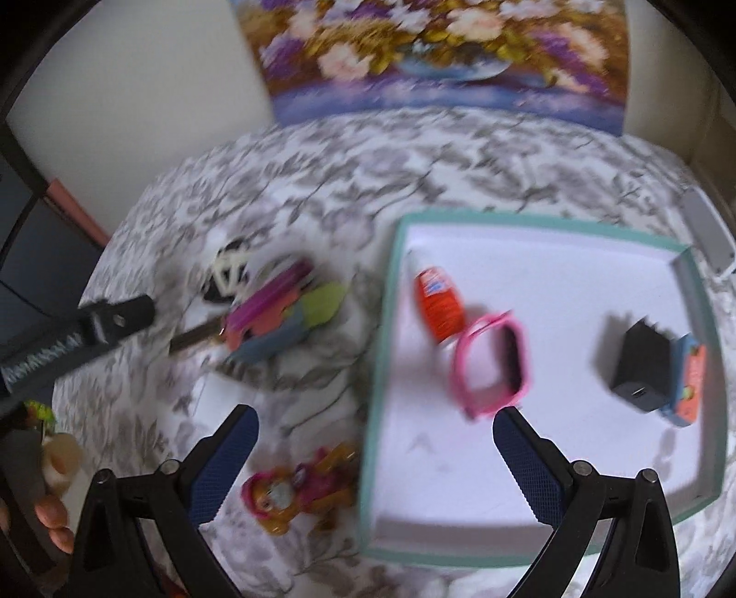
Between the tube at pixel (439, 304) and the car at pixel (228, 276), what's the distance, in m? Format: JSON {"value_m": 0.167}
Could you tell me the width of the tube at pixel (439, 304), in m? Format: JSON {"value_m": 0.027}
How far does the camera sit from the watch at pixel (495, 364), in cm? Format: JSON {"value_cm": 16.9}
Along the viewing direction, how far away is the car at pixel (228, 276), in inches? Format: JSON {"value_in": 8.3}
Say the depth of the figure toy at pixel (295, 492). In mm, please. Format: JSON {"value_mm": 143}
